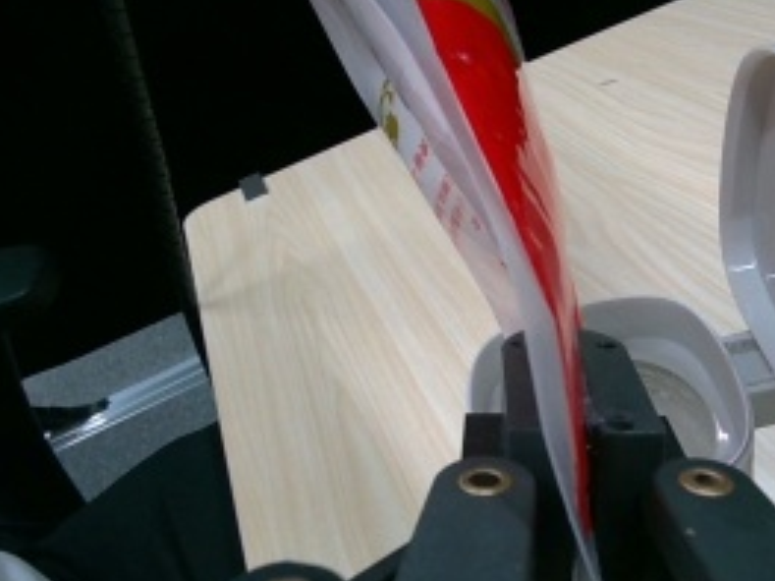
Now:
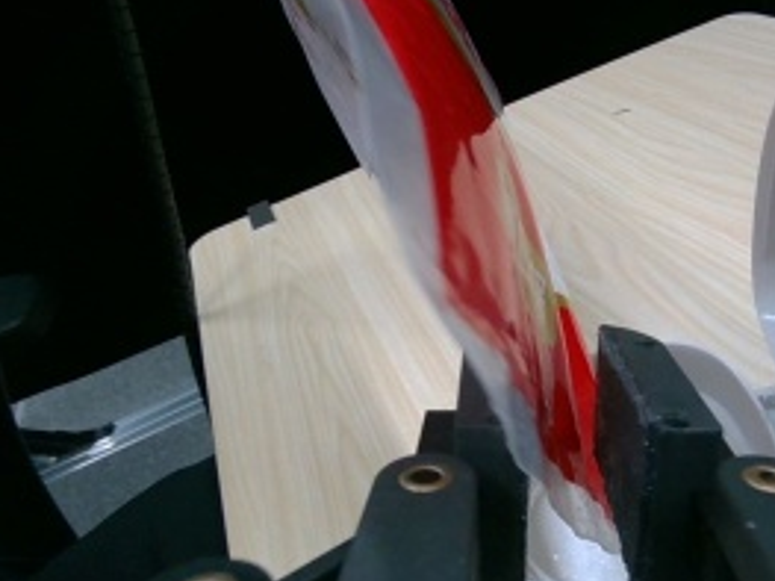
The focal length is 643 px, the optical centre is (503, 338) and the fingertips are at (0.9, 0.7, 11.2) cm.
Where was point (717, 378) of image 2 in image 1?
[690, 330]
